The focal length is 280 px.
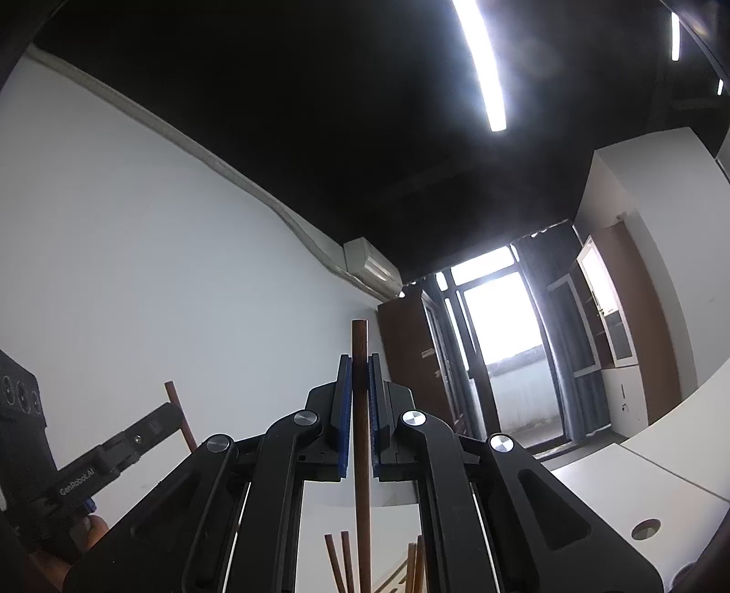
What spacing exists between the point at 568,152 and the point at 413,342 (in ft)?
7.143

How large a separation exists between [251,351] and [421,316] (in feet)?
4.739

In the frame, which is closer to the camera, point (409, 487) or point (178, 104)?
point (178, 104)

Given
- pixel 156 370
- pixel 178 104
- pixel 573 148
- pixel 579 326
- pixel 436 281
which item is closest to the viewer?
pixel 156 370

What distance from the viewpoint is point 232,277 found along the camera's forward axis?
1.071 metres

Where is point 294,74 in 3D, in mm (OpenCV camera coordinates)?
(-345, -1059, 983)

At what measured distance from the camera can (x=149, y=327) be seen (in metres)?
0.660

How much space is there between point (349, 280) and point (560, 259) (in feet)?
7.243

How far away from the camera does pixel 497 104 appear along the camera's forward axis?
3.736 feet

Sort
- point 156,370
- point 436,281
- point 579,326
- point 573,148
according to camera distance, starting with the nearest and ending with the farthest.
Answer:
point 156,370 → point 573,148 → point 579,326 → point 436,281

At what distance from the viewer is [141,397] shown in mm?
551

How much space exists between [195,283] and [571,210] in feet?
10.898

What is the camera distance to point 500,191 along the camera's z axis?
7.119 ft

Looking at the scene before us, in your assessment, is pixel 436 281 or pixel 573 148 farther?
pixel 436 281

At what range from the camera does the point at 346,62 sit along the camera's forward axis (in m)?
1.027

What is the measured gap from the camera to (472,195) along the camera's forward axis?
2.183 meters

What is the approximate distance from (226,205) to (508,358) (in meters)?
2.891

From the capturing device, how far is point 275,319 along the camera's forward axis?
1242 mm

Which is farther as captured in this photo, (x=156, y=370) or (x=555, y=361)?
(x=555, y=361)

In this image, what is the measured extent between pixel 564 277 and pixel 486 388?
4.670 ft

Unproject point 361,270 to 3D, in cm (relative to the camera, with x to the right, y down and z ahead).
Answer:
(-4.2, -20.3, 211.2)

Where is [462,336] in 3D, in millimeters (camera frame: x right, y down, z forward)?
(1066, 434, 2958)

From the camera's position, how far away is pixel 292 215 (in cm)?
159.1
